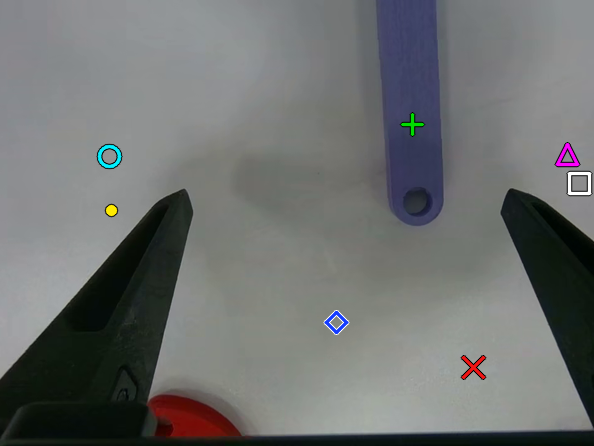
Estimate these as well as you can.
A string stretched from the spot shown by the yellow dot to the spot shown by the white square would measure 16.8 centimeters.
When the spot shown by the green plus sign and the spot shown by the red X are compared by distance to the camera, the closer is the spot shown by the green plus sign.
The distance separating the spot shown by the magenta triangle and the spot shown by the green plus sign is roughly 5.7 centimeters.
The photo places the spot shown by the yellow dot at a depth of 14.9 centimeters.
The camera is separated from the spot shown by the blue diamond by 15.1 centimeters.
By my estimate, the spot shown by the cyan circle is 14.5 centimeters from the camera.
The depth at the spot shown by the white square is 13.5 centimeters.
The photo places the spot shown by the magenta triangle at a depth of 13.3 centimeters.
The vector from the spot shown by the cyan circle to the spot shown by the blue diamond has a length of 10.2 centimeters.
